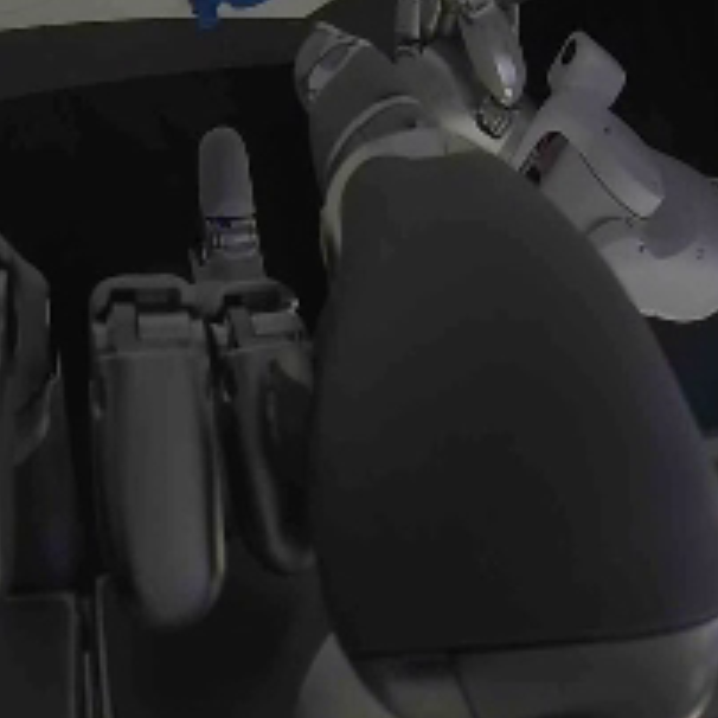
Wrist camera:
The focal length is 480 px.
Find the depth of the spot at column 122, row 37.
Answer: 31.2 centimeters
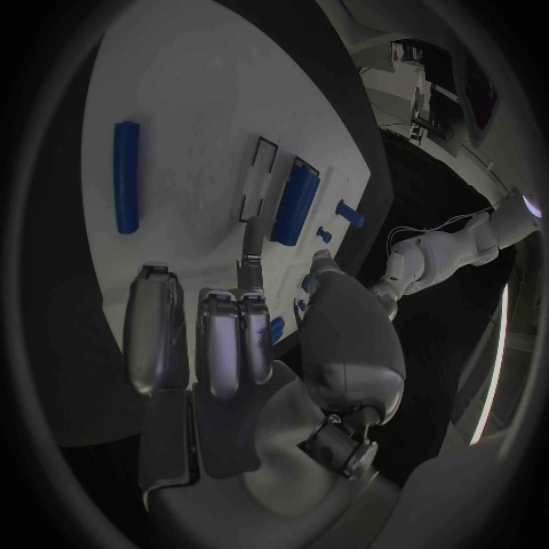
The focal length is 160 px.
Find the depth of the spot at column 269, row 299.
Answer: 23.9 centimeters
